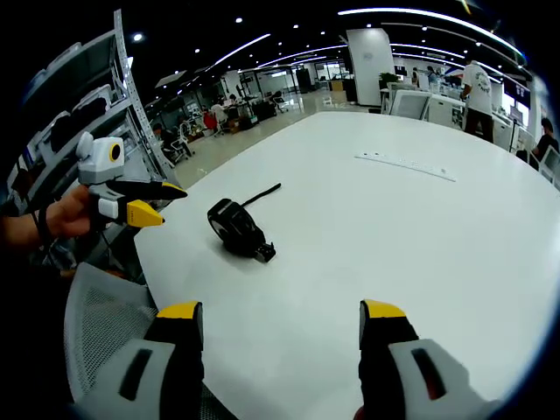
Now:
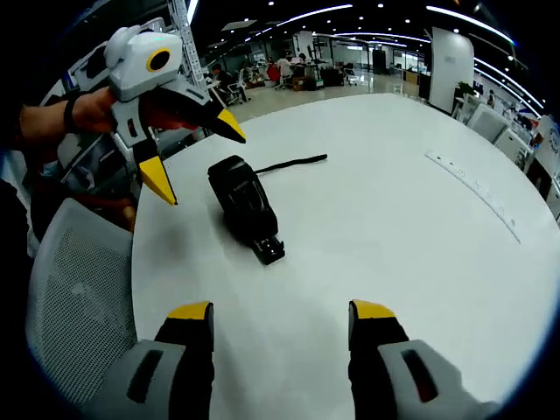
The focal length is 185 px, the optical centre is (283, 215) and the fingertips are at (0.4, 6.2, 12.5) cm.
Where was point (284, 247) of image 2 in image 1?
[274, 247]
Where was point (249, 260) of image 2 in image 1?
[254, 265]
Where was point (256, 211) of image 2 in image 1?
[249, 230]
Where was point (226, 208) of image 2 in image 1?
[225, 238]
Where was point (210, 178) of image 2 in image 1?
[210, 218]
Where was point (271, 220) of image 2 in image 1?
[260, 234]
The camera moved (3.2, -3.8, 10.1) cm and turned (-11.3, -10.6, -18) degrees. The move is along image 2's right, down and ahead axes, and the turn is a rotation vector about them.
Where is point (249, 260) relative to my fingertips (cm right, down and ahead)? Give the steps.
Same point in image 1: (254, 265)
Lens distortion: small
Without the rotation = (254, 265) rotated by (11.3, 10.6, 18) degrees = (281, 222)
Parallax in y = 222 - 260 = -38 px
Pixels from centre = 222 - 215 = 7 px
Depth = (focal length * move down - pixels from centre * move ahead) / parallax = (185 * (-3.8) - 7 * 10.1) / (-38) = (-703 - 70.7) / (-38) = -773.7 / (-38) = 20.4 cm
Right of the camera: about -3.9 cm
Down from the camera: about 5.0 cm
Offset = (right, down, depth) - fingertips = (-3.9, 5.0, 20.4) - (0.4, 6.2, 12.5) = (-4.3, -1.2, 7.9) cm
Between the fingers? no
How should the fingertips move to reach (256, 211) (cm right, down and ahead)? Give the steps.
Same point in image 1: (249, 230)
Lens distortion: small
Without the rotation = (249, 230) rotated by (11.3, 10.6, 18) degrees = (286, 188)
Parallax in x = 286 - 256 = 30 px
Pixels from centre = 286 - 283 = 3 px
Depth = (focal length * move right - pixels from centre * move ahead) / parallax = (185 * 3.2 - 3 * 10.1) / 30 = (592 - 30.3) / 30 = 561.7 / 30 = 18.7 cm
Right of the camera = (x - centre x) * depth / focal length = (256 - 283) * 18.7 / 185 = -2.7 cm
Down from the camera = (y - centre y) * depth / focal length = (211 - 215) * 18.7 / 185 = -0.4 cm
Offset = (right, down, depth) - fingertips = (-2.7, -0.4, 18.7) - (0.4, 6.2, 12.5) = (-3.1, -6.6, 6.2) cm
Between the fingers? no
